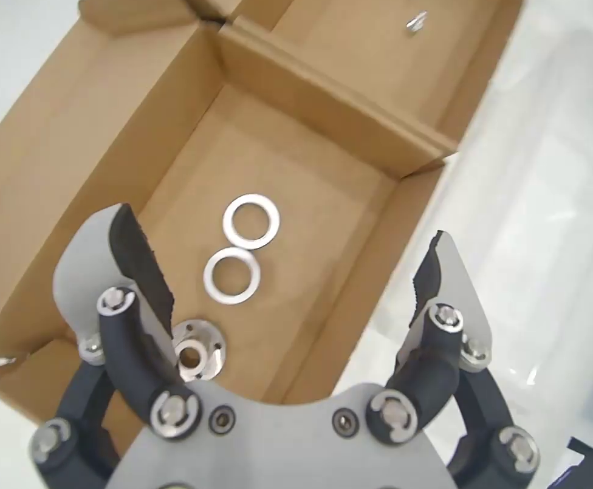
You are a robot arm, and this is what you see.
Is it more than 0.2 m from the camera to the spot at pixel (455, 174)? Answer: Yes
Would you say the spot at pixel (24, 404) is behind the spot at pixel (124, 61), depth-wise, from the camera's view? Answer: No
What is the distance between the camera and the spot at pixel (58, 369)? Answer in meters. Number only. Answer: 0.222
what depth is the spot at pixel (572, 364) at
Answer in meters. Number only. Answer: 0.314
0.1 m — is the spot at pixel (107, 337) closer than that to the camera? Answer: Yes
Please compute the straight-line distance between the spot at pixel (455, 174) and the spot at pixel (107, 337). Answer in meters. Number only. Answer: 0.329
